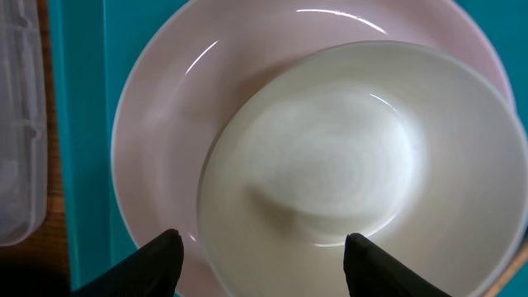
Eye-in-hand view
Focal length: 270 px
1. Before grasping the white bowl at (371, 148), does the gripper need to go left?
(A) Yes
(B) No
B
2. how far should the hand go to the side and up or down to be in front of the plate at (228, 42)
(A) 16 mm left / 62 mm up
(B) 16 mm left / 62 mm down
A
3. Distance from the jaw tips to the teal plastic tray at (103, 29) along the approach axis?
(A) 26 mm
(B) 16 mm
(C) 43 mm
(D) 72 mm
D
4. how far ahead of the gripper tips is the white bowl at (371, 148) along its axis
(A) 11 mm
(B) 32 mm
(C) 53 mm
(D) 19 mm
C
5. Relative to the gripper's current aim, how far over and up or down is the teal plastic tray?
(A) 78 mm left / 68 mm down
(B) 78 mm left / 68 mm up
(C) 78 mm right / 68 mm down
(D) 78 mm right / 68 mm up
B
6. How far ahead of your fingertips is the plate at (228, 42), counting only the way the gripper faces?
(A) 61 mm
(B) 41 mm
A
